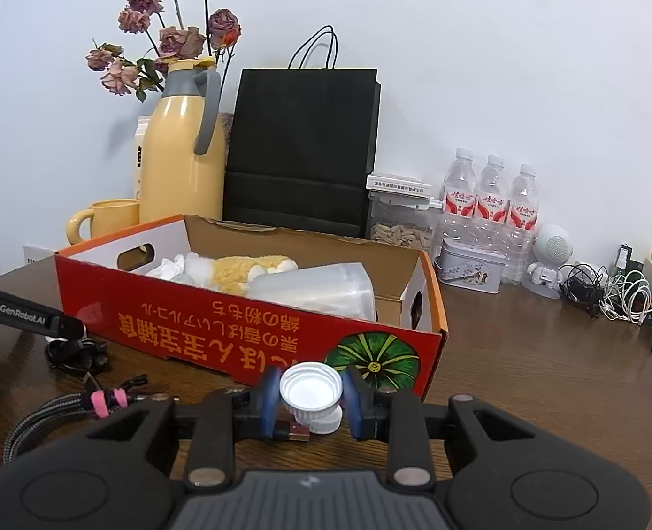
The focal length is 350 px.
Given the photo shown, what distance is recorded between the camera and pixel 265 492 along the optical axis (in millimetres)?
49

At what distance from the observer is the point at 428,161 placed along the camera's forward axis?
62.3cm

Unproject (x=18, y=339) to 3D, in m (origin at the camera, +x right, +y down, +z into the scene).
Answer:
(-0.283, 0.062, 0.223)

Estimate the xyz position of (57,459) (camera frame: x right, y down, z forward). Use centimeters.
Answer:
(-5.3, 3.7, 4.5)

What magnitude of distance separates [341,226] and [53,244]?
999mm

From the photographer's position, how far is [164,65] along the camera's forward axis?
479mm

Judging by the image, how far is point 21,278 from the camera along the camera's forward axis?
350mm

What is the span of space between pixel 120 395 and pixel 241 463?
0.267 feet

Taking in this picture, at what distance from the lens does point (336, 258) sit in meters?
0.426

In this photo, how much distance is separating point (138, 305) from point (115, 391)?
79mm

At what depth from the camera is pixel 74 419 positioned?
16.1 cm

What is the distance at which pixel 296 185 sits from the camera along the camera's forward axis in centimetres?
57.6

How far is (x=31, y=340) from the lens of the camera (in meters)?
0.227

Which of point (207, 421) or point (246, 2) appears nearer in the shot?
point (207, 421)

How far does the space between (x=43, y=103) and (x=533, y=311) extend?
145.8 cm

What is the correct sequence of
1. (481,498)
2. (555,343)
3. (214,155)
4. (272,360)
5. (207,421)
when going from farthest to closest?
(214,155) > (555,343) > (272,360) > (207,421) > (481,498)

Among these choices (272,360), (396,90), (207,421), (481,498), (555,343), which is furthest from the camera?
(396,90)

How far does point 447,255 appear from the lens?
1.731ft

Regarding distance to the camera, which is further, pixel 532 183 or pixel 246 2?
pixel 246 2

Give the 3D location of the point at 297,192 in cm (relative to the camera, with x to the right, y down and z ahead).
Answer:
(-4.7, -12.3, 57.9)

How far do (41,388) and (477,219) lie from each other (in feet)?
2.114

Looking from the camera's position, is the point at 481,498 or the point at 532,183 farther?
the point at 532,183

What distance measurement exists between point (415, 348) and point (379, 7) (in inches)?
26.63
